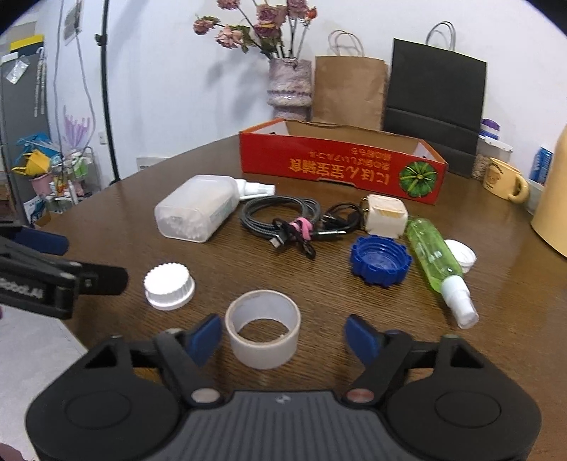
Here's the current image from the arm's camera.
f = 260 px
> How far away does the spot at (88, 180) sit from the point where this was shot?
57.1 in
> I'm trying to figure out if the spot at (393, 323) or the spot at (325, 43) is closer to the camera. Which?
the spot at (393, 323)
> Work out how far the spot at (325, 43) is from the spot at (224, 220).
27.7 in
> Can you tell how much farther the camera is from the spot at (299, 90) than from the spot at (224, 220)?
13.2 in
